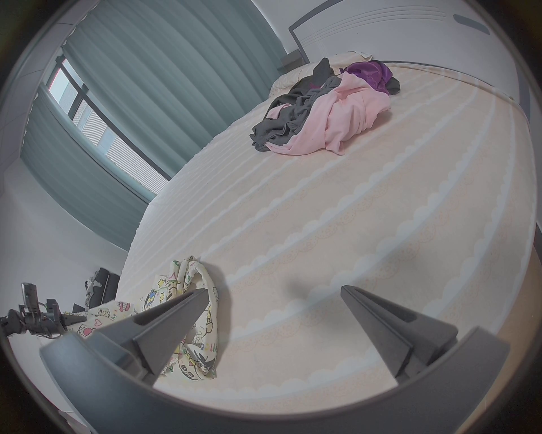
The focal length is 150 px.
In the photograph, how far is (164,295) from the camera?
8.22 inches

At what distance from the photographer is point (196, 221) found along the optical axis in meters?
0.363

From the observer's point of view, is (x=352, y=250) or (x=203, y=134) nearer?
(x=352, y=250)

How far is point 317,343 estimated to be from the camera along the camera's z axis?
0.107 meters

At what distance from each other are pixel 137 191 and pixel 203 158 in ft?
4.117

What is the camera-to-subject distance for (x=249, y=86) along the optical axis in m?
1.090

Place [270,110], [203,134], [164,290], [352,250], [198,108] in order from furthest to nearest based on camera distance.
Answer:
[203,134], [198,108], [270,110], [164,290], [352,250]

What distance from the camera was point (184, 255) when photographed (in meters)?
0.307

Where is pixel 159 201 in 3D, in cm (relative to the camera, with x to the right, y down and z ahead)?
(-77.9, -11.1, 87.8)

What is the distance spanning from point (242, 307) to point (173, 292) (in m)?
0.134

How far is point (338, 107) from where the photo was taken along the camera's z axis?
198 mm

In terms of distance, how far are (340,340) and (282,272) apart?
9.7 centimetres

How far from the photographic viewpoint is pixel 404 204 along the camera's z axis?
0.131 m

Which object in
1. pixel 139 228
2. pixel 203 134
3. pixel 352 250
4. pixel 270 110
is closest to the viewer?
pixel 352 250

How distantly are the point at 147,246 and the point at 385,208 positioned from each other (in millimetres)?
793

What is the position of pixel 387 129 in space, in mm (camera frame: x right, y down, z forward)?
(215, -161, 198)

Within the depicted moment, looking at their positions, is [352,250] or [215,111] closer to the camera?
[352,250]

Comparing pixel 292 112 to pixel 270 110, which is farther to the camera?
pixel 270 110

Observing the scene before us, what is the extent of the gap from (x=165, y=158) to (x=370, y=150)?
175.0 cm

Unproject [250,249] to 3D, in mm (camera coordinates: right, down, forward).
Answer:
(-30, 49, 217)

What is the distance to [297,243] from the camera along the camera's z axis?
0.183 m

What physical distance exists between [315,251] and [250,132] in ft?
1.902

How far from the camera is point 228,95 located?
1.087m
